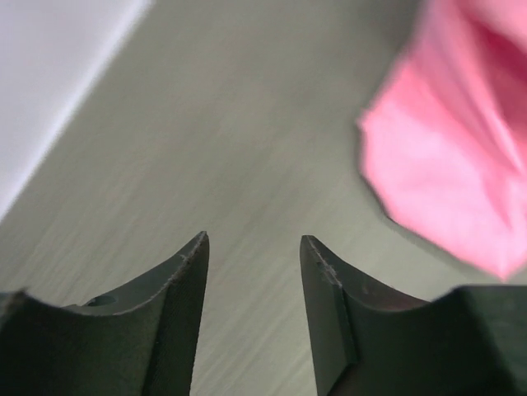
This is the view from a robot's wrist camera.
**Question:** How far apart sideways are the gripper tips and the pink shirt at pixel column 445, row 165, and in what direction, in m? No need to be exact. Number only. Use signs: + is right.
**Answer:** 0.21

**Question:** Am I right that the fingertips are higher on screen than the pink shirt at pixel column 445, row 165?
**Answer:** no

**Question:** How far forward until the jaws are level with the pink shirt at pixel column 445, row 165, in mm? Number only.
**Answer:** 185

